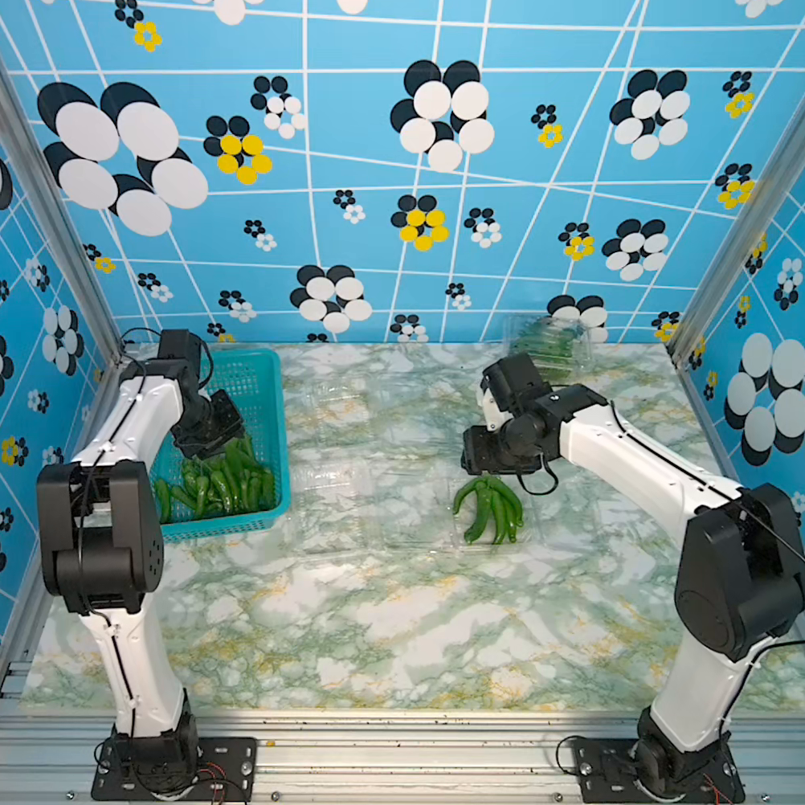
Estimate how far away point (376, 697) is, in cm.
81.1
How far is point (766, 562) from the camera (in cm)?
51.6
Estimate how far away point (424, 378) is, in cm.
117.8
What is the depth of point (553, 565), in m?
0.929
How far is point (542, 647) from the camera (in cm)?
84.9
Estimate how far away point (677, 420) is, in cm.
111.2
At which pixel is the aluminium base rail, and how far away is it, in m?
(335, 780), 0.745 m
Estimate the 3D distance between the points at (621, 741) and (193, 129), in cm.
106.3
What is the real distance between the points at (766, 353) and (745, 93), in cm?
41.4
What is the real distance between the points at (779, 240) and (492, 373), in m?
0.606
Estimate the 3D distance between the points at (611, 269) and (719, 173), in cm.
22.3
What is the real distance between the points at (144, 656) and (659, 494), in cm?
51.9
